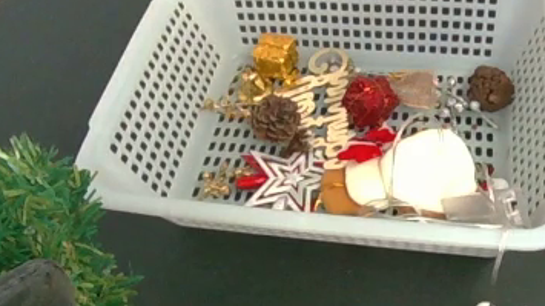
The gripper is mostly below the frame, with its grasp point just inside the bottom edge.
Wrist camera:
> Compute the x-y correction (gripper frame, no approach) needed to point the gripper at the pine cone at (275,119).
Left by 0.073 m / down by 0.179 m.
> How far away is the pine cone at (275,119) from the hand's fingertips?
0.429 m.
